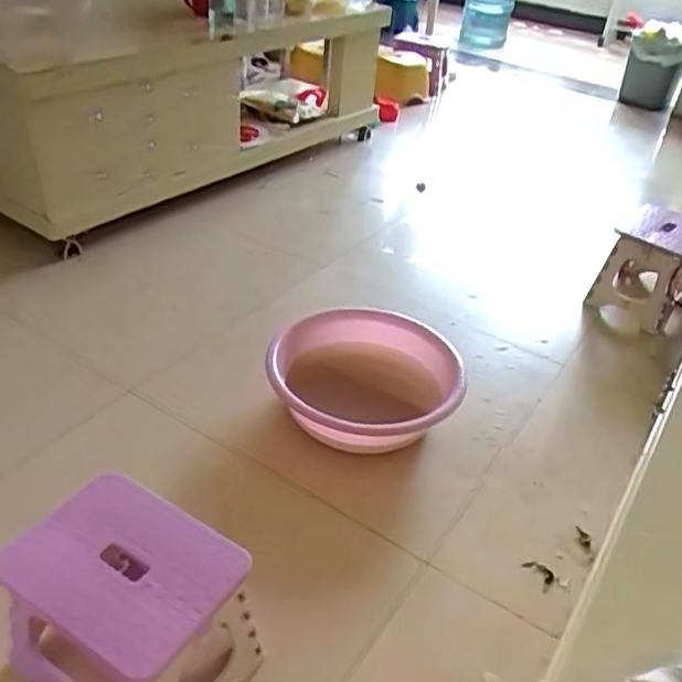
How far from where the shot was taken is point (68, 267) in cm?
157.3

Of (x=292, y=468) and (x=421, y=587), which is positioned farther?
(x=292, y=468)

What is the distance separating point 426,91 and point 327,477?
165.1 centimetres

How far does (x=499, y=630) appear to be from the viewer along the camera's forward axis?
0.915 metres

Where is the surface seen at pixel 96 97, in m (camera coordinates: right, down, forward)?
(-0.521, -0.518, 1.449)

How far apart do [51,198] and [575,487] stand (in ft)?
3.915

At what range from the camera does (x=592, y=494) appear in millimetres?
1108

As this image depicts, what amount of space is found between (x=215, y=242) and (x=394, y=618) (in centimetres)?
103.6

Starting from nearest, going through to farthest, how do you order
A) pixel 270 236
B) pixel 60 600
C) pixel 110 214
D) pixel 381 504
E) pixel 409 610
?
pixel 60 600 < pixel 409 610 < pixel 381 504 < pixel 110 214 < pixel 270 236

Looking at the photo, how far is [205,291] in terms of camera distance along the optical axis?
1545 millimetres

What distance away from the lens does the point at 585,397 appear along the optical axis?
1312mm

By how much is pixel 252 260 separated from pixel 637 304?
0.899m

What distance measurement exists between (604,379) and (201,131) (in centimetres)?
108.4

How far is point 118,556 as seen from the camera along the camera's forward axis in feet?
2.401

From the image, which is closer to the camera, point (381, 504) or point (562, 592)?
point (562, 592)

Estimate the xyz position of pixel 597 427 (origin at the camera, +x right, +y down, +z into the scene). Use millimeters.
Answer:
(470, 159, 1247)

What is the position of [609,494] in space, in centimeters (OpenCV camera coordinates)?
(43.8, 25.1, 110.9)

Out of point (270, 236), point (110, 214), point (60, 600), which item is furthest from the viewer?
point (270, 236)

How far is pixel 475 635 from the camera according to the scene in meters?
0.907

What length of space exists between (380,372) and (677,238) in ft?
2.541

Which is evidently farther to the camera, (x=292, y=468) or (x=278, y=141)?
(x=278, y=141)

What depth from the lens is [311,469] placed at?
117.1 centimetres

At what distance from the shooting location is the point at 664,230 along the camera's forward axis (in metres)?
1.540
